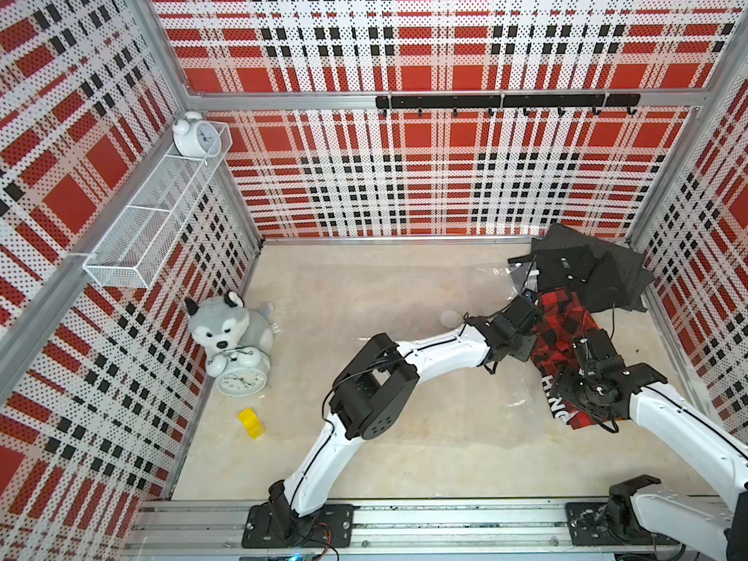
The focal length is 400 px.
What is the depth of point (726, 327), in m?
0.902
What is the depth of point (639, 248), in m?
1.263
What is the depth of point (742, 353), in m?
0.853
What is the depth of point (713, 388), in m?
0.943
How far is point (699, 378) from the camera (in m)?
0.987
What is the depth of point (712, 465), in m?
0.467
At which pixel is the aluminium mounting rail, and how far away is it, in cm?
(517, 528), 76.1 cm
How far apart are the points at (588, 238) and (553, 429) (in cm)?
62.2
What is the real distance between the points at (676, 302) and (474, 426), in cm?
66.5
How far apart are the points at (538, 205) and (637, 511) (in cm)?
83.1
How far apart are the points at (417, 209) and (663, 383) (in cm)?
82.6
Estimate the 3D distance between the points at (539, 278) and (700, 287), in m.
0.384
